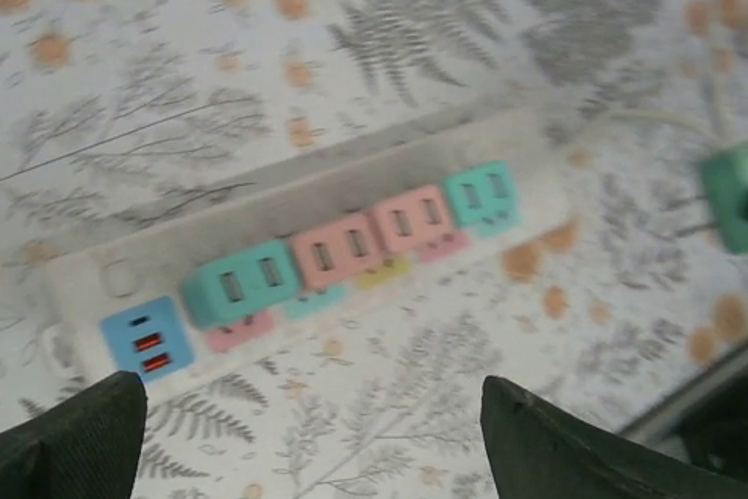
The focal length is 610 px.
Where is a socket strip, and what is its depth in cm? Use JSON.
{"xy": [127, 278], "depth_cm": 27.6}
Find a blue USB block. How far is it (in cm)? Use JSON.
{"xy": [254, 278], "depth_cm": 25.0}
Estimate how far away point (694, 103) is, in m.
0.47
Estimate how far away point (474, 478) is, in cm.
36.9
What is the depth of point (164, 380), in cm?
27.8
